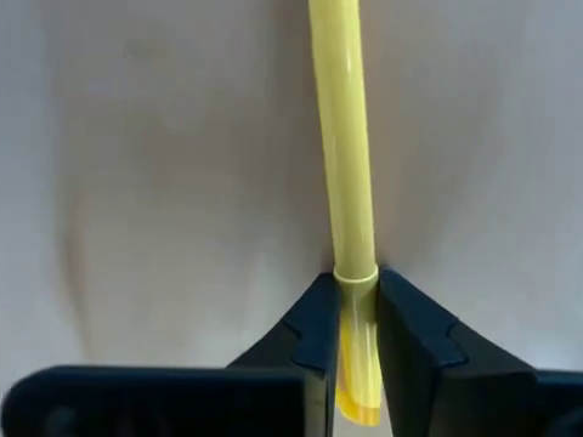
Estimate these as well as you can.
- Say the depth of the yellow pen seen at (344, 145).
- 81 mm
- Find the distance between the spot at (317, 43) and the camera.
- 73 mm
- Next: the spot at (460, 103) or the spot at (41, 384), which is closer to the camera?
- The spot at (41, 384)
- how far away is the spot at (579, 304) from the camera in this shot
- 108 mm
- Estimate the true distance between the spot at (579, 304) and the yellow pen seen at (344, 145).
- 86 mm
